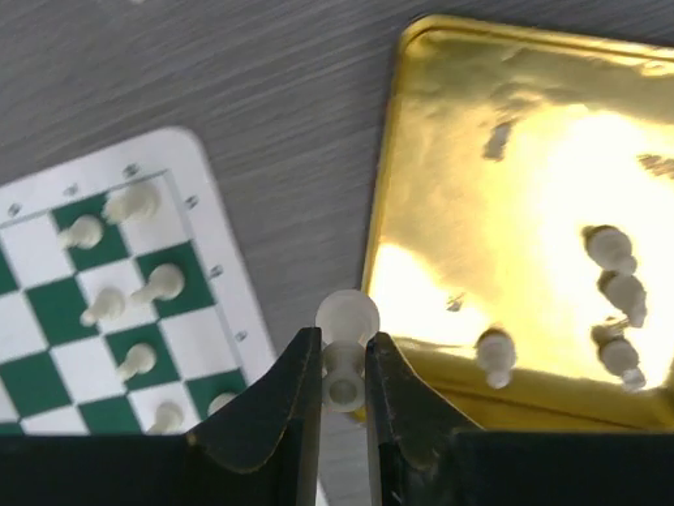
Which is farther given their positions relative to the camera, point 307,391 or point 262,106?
point 262,106

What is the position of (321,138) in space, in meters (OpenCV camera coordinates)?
(-0.007, -0.054, 0.271)

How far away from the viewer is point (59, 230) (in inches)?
12.12

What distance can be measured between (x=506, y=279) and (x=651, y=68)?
0.109 meters

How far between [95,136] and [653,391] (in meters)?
0.305

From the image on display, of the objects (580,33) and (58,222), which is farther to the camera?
(58,222)

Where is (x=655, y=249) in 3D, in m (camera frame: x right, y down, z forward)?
(0.144, -0.001, 0.251)

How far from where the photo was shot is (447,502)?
1.61 inches

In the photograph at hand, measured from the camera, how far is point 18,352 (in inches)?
13.08

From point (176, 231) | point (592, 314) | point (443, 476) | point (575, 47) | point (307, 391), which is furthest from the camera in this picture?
point (176, 231)

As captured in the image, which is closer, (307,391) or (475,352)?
(307,391)

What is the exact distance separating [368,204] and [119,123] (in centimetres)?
13.2

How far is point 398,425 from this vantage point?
0.080 metres

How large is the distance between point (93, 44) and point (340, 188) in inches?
5.52

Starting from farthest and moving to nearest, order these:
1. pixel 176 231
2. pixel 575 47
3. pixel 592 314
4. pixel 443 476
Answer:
pixel 176 231 > pixel 592 314 > pixel 575 47 > pixel 443 476

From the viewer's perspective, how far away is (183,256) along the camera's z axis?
0.298 metres

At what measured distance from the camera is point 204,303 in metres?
0.302

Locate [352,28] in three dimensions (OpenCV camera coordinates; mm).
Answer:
(7, -101, 256)

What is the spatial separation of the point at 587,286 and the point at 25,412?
32.8cm

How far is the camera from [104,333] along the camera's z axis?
0.319 metres

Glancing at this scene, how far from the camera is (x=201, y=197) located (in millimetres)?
288

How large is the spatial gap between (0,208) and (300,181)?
0.169 meters

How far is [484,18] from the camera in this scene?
0.244 m
